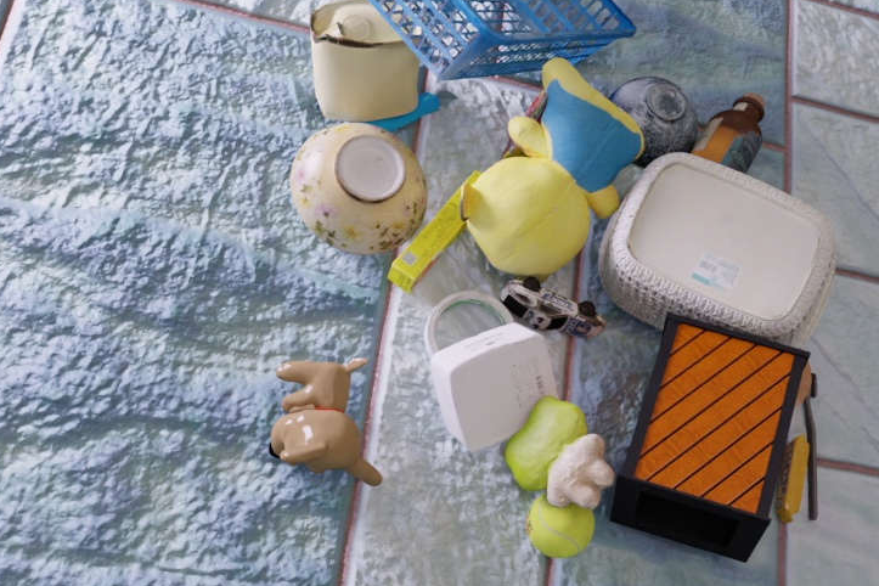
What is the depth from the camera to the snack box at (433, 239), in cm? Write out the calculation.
Edges: (479, 174), (389, 280)
Real span across the view ≈ 14.5 cm
Span in pixels = √((479 − 389)² + (280 − 174)²) = 139 px
Focal length ≈ 1120 px
Distance = focal length × real span / span in pixels = 1120 × 14.5 / 139 = 116.8 cm
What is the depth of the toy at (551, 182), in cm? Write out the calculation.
Edges: (608, 97), (494, 267)
Real span across the view ≈ 20.7 cm
Span in pixels = √((608 − 494)² + (267 − 97)²) = 205 px
Distance = focal length × real span / span in pixels = 1120 × 20.7 / 205 = 113.1 cm
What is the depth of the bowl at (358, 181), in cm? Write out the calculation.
Edges: (289, 188), (427, 188)
Real span across the view ≈ 14.1 cm
Span in pixels = 427 − 289 = 138 px
Distance = focal length × real span / span in pixels = 1120 × 14.1 / 138 = 114.4 cm
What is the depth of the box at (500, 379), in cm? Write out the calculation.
Edges: (438, 403), (551, 362)
Real span across the view ≈ 11.9 cm
Span in pixels = √((551 − 438)² + (403 − 362)²) = 120 px
Distance = focal length × real span / span in pixels = 1120 × 11.9 / 120 = 111.1 cm
